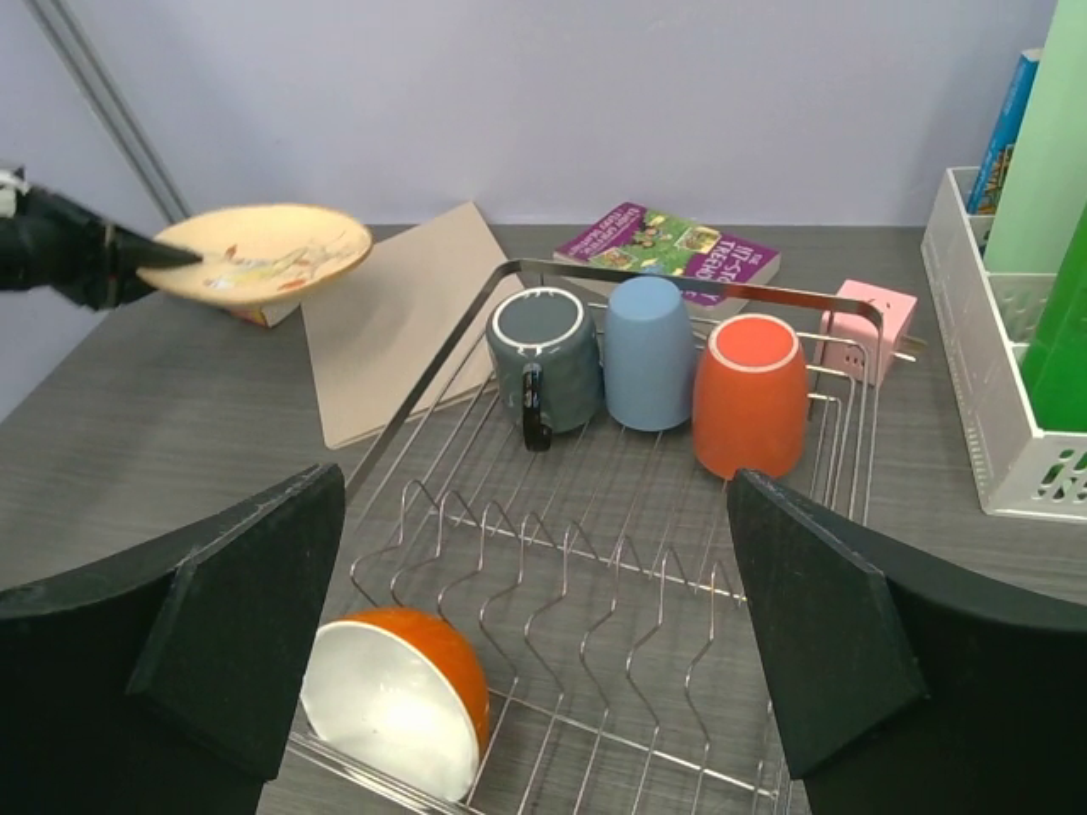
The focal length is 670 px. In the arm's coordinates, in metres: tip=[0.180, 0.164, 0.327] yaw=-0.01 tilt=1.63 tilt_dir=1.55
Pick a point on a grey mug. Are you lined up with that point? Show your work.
Grey mug: pixel (540, 330)
Where the gripper would land if lowered vertically: below the picture
Gap right in the picture ~ -0.038 m
Gap up in the picture ~ 0.297 m
Picture right, in the arm's axes = (cos(yaw), sin(yaw)) = (cos(-0.01), sin(-0.01)) = (1.000, -0.010)
Picture up, in the arm's axes = (-sin(yaw), cos(yaw)) = (0.010, 1.000)
Move = gap right * picture right + gap up * picture up = -0.038 * (1.000, -0.010) + 0.297 * (0.010, 1.000) = (-0.035, 0.297) m
Target = tip + move = (0.180, 0.164) + (-0.035, 0.297) = (0.145, 0.461) m
Distance to move = sqrt((-0.035)**2 + 0.297**2) = 0.299 m
Lined up (within 0.02 m)? 0.299 >= 0.02, so no
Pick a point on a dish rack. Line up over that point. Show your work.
Dish rack: pixel (580, 559)
Where the gripper would land if lowered vertically: below the picture
Gap right in the picture ~ -0.028 m
Gap up in the picture ~ 0.169 m
Picture right, in the arm's axes = (cos(yaw), sin(yaw)) = (cos(-0.01), sin(-0.01)) = (1.000, -0.010)
Picture up, in the arm's axes = (-sin(yaw), cos(yaw)) = (0.010, 1.000)
Move = gap right * picture right + gap up * picture up = -0.028 * (1.000, -0.010) + 0.169 * (0.010, 1.000) = (-0.026, 0.169) m
Target = tip + move = (0.180, 0.164) + (-0.026, 0.169) = (0.154, 0.333) m
Distance to move = sqrt((-0.026)**2 + 0.169**2) = 0.171 m
Lined up before moving (within 0.02 m)? 0.171 >= 0.02, so no
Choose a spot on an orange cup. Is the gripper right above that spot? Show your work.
Orange cup: pixel (749, 420)
Where the gripper would land if lowered vertically: below the picture
Gap right in the picture ~ 0.100 m
Gap up in the picture ~ 0.212 m
Picture right, in the arm's axes = (cos(yaw), sin(yaw)) = (cos(-0.01), sin(-0.01)) = (1.000, -0.010)
Picture up, in the arm's axes = (-sin(yaw), cos(yaw)) = (0.010, 1.000)
Move = gap right * picture right + gap up * picture up = 0.100 * (1.000, -0.010) + 0.212 * (0.010, 1.000) = (0.102, 0.211) m
Target = tip + move = (0.180, 0.164) + (0.102, 0.211) = (0.282, 0.375) m
Distance to move = sqrt(0.102**2 + 0.211**2) = 0.234 m
Lined up (within 0.02 m)? 0.234 >= 0.02, so no
